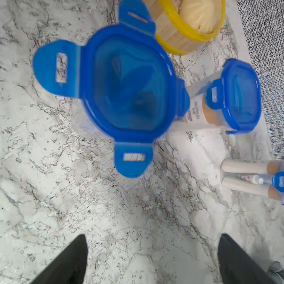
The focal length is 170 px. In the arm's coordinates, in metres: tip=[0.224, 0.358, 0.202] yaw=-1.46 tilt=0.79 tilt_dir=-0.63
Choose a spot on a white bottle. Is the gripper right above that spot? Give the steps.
White bottle: pixel (197, 115)
Spot straight below the gripper: (82, 194)
Error right in the picture ≈ 0.130 m
Error up in the picture ≈ 0.107 m
Picture right, in the arm's axes = (cos(yaw), sin(yaw)) = (cos(-1.46), sin(-1.46)) = (0.111, -0.994)
Picture up, in the arm's axes = (-sin(yaw), cos(yaw)) = (0.994, 0.111)
Move = error right · picture right + error up · picture up = 0.130 · (0.111, -0.994) + 0.107 · (0.994, 0.111) = (0.121, -0.117) m
Goal = tip + move = (0.224, 0.358) + (0.121, -0.117) = (0.345, 0.241) m
Length of the move = √(0.121² + (-0.117)²) = 0.168 m
Lined up (within 0.02 m)? 0.168 ≥ 0.02, so no
